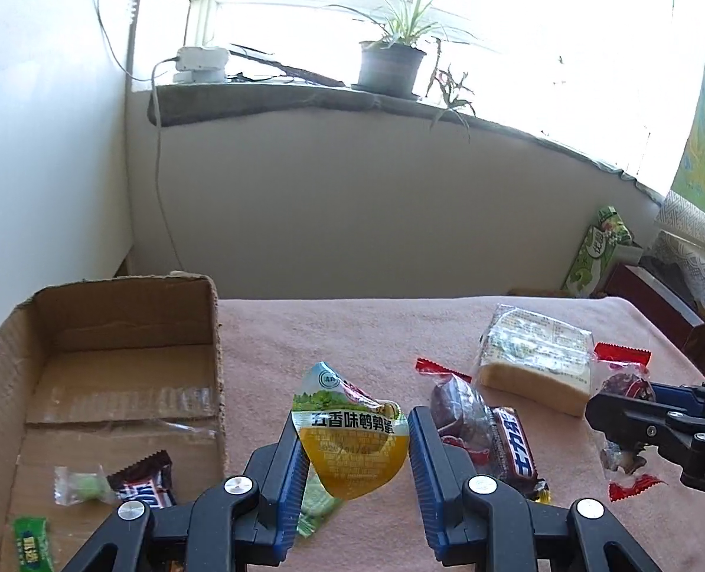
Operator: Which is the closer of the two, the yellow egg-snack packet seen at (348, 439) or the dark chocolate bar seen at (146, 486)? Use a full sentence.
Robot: Out of the yellow egg-snack packet seen at (348, 439) and the dark chocolate bar seen at (146, 486), closest to the camera is the yellow egg-snack packet.
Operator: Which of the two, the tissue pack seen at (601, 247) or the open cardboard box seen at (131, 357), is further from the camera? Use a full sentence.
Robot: Looking at the tissue pack seen at (601, 247) and the open cardboard box seen at (131, 357), the one further back is the tissue pack.
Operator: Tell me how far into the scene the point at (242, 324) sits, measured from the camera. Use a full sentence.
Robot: Looking through the camera, the point at (242, 324) is about 29.6cm away.
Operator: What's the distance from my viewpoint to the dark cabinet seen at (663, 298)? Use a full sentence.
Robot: From where the picture was taken, the dark cabinet seen at (663, 298) is about 69.2cm away.
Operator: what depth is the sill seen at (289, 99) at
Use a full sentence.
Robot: From where the picture was taken, the sill seen at (289, 99) is about 58.4cm away.
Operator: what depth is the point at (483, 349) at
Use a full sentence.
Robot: Measured from the camera, the point at (483, 349) is 27.8cm away.
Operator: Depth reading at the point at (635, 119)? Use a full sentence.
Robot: The estimated depth of the point at (635, 119) from the camera is 152.5cm.
